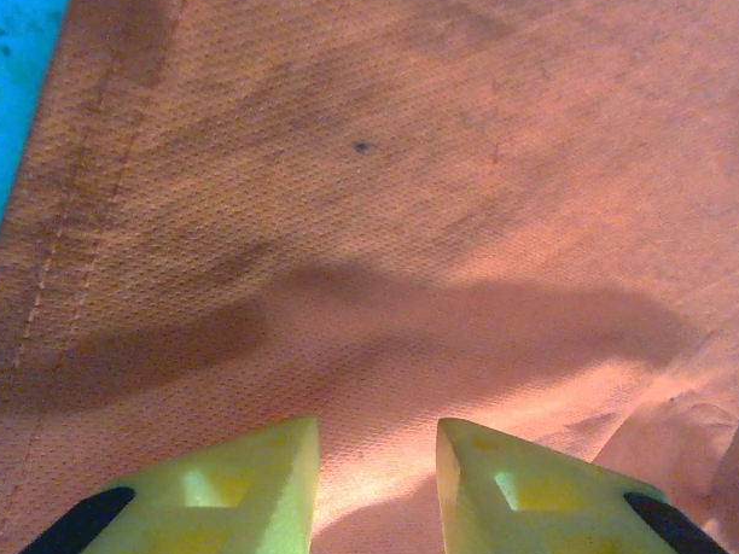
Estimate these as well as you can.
I'm wondering how far the surface at 373,296 is from the surface at 368,59. I need it in centimetres. 5.3 cm
What's the depth to the surface at 373,296 (centimetres)? 11.5 cm
Can you see whether the surface at 368,59 or the surface at 349,400 is farther from the camera? The surface at 349,400
Range to the surface at 510,237 (centimetres)? 12.7 cm
The surface at 539,75 — depth (centimetres)? 11.4 cm
Tell me the distance from the viewpoint to the surface at 437,217. I need it in centimetres. 11.5 cm
Compute the norm of the vector from the surface at 539,75 to the surface at 510,237. I need it in centimetres. 4.1 cm
camera to the surface at 371,386 distance pls
I need it in centimetres. 12.4 cm
